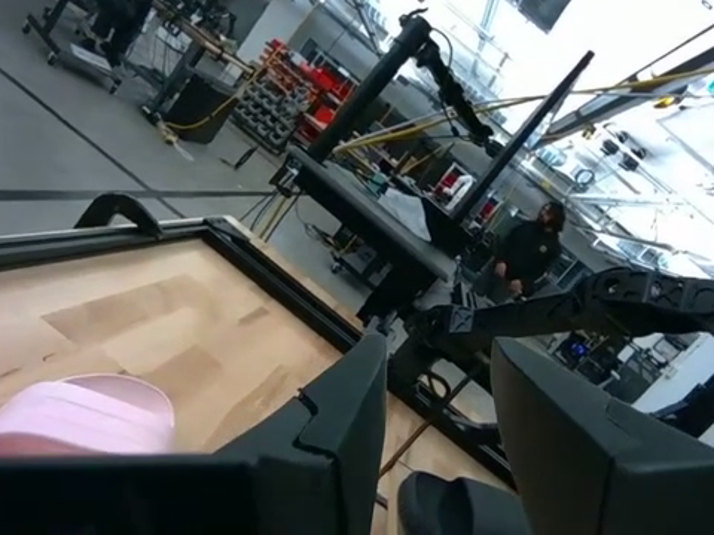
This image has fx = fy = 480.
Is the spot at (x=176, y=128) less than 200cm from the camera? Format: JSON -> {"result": false}
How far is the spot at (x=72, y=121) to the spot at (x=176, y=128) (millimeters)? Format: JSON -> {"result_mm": 1111}
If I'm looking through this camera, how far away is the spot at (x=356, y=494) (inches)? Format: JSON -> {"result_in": 2.7}
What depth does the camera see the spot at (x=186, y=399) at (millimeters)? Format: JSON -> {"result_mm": 431}
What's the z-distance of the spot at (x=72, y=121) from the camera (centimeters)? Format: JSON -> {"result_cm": 323.4}
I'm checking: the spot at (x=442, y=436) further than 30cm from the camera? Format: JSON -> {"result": true}
